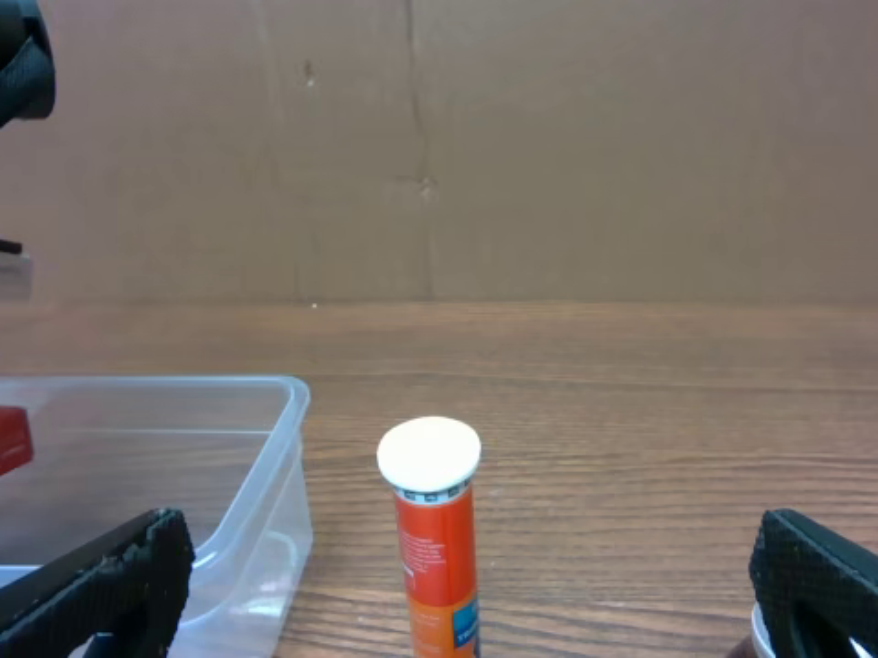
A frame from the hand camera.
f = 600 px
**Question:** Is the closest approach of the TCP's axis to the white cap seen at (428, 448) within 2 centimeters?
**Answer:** No

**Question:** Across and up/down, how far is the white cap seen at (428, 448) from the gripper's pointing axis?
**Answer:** Left by 1.2 centimeters, down by 4.9 centimeters

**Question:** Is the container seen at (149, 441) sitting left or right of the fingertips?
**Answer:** left

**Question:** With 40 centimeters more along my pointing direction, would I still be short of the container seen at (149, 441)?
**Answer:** No

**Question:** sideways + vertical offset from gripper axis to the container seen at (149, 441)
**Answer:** Left by 18.2 centimeters, down by 13.0 centimeters

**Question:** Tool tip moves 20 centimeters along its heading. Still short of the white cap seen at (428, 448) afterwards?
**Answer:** No

